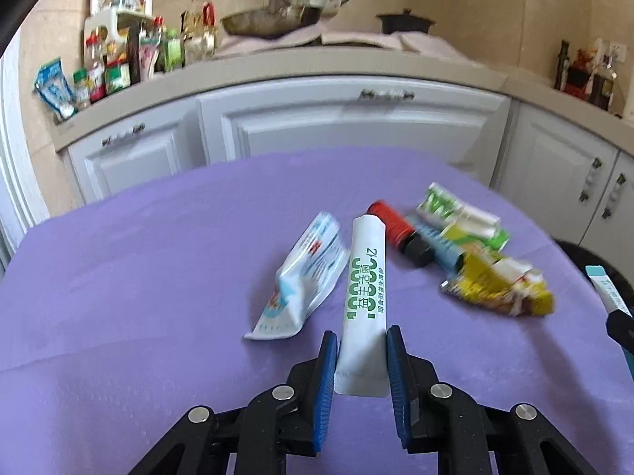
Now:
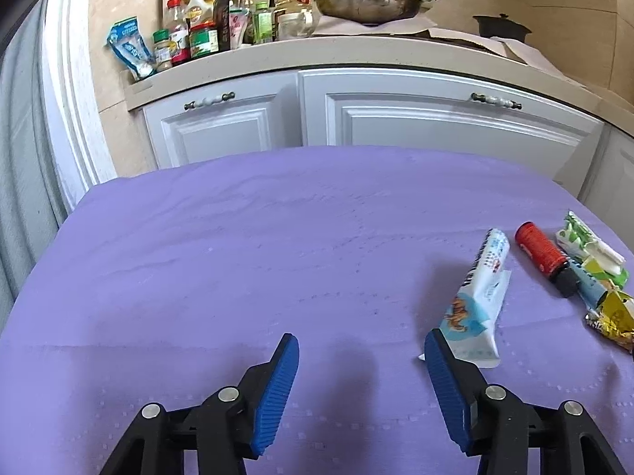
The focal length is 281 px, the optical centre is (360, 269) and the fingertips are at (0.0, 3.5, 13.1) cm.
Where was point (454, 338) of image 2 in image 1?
[272, 315]
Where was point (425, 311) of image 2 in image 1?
[259, 296]
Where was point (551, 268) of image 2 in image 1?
[397, 240]
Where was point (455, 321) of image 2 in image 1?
[273, 301]
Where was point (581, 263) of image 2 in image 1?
[441, 231]
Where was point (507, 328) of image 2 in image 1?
[340, 303]
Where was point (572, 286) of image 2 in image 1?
[422, 255]
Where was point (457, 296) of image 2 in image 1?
[276, 278]
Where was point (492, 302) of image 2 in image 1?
[323, 280]
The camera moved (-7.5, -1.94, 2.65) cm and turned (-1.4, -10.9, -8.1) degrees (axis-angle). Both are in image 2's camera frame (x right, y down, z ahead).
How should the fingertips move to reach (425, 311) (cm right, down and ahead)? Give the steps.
In image 1: (259, 296)
Lens distortion: small
Corrected for the turn = (259, 296) rotated by (1.4, 10.9, 8.1) degrees = (314, 278)
Parallax in x = 314 − 425 = -111 px
Pixels from centre = 314 − 360 = -46 px
Depth = (focal length × move right − pixels from centre × move ahead) ÷ parallax = (281 × (-7.5) − (-46) × 2.65) ÷ (-111) = (-2107.5 − (-121.9)) ÷ (-111) = -1985.6 ÷ (-111) = 17.9 cm
Right of the camera = (x − centre x) × depth ÷ focal length = (425 − 360) × 17.9 ÷ 281 = 4.1 cm
Down from the camera = (y − centre y) × depth ÷ focal length = (311 − 269) × 17.9 ÷ 281 = 2.7 cm
Offset = (right, down, depth) − fingertips = (4.1, 2.7, 17.9) − (0.0, 3.5, 13.1) = (4.1, -0.8, 4.8) cm
Between the fingers? no
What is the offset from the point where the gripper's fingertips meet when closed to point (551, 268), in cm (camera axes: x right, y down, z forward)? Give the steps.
In image 1: (397, 240)
Lens distortion: too large to triangulate
Estimated depth ≈ 18.2 cm
Right of the camera ≈ 14.8 cm
Down from the camera ≈ -0.1 cm
Offset = (right, down, depth) − fingertips = (14.8, -0.1, 18.2) − (0.0, 3.5, 13.1) = (14.8, -3.6, 5.1) cm
Between the fingers? no
